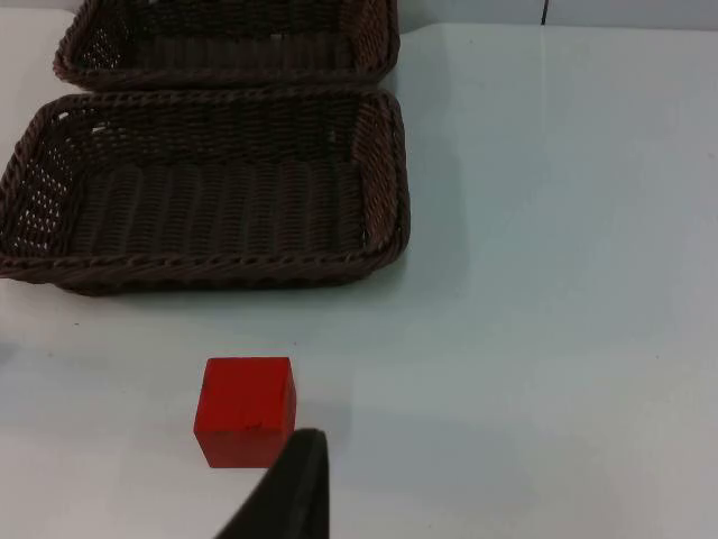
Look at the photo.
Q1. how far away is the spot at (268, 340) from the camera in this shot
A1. Approx. 47.0 cm.

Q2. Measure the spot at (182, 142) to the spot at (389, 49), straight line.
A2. Approx. 18.8 cm.

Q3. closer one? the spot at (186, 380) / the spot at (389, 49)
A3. The spot at (186, 380).

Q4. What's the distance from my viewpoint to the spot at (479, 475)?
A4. Approx. 40.1 cm.

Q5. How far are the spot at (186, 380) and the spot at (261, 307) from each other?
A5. Approx. 7.4 cm.

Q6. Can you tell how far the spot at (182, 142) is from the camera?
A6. Approx. 56.6 cm.

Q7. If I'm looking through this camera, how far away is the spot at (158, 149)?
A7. Approx. 57.0 cm.

